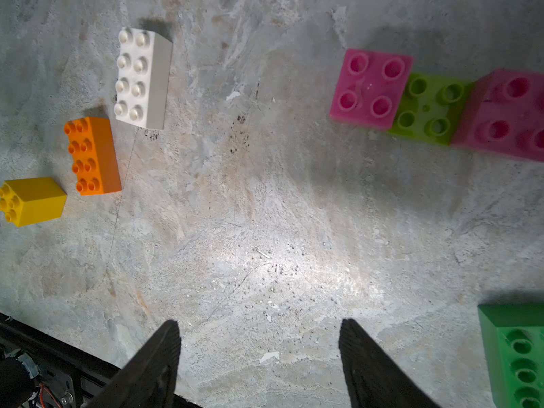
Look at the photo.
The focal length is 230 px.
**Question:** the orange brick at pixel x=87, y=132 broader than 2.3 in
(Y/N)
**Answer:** N.

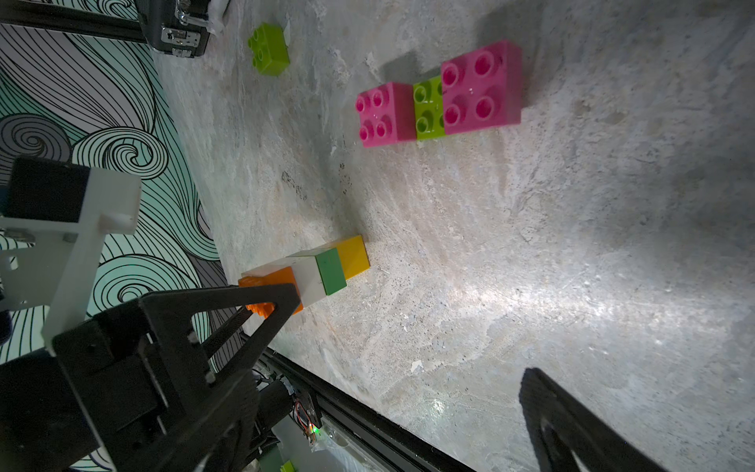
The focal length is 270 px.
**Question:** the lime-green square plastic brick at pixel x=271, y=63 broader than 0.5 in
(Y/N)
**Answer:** Y.

